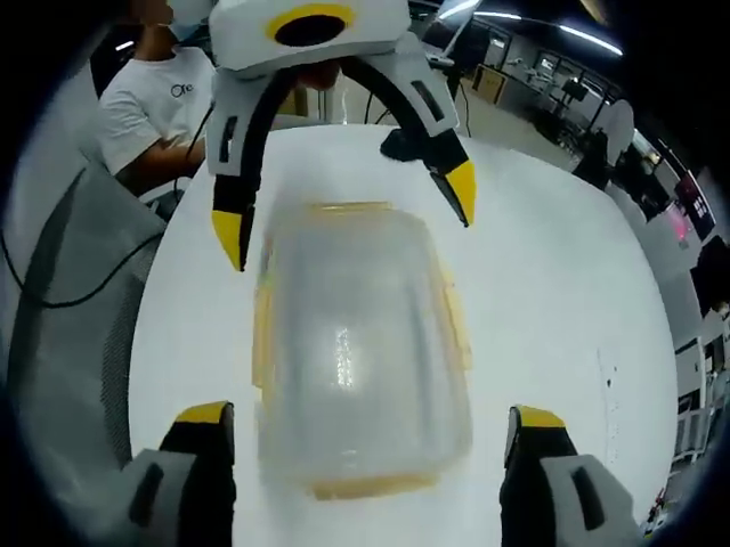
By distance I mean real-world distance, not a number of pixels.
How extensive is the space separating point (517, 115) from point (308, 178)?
4.57m

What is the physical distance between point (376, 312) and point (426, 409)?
0.09 meters

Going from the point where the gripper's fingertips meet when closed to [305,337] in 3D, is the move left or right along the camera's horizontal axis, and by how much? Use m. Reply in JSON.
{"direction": "left", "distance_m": 0.058}

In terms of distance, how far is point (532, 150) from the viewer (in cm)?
197.9

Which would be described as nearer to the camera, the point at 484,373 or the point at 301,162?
the point at 484,373

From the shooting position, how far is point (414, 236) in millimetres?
247

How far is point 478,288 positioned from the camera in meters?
0.23

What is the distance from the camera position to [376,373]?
0.17 meters

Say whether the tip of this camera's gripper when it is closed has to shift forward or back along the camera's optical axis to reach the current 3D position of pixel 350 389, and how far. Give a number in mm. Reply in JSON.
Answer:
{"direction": "forward", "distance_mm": 33}

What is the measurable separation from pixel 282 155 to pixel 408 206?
0.21m

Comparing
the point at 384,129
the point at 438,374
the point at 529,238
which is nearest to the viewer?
the point at 438,374

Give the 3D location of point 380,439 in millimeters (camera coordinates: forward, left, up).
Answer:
(145, -10, -106)

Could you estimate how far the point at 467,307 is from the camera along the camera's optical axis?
21.8cm

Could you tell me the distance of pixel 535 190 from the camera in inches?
13.26

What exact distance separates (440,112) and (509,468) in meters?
0.17

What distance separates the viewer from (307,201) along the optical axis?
265 millimetres

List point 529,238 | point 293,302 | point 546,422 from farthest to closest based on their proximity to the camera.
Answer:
point 529,238
point 293,302
point 546,422

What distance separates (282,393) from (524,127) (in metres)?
4.21

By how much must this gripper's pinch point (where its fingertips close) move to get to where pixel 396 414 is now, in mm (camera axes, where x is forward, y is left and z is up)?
(26, -10, -34)

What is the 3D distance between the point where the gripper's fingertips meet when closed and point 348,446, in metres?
0.06

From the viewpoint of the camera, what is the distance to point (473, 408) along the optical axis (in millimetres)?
174

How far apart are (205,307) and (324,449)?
0.17 m

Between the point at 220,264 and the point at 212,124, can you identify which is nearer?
the point at 212,124

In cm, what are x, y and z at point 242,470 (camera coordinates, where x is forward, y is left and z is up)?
(13.5, 10.1, -14.8)

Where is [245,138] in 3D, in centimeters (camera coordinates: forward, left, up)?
(9.9, 6.5, 8.1)

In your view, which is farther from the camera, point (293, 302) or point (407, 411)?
point (293, 302)

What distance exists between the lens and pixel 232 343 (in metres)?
0.18
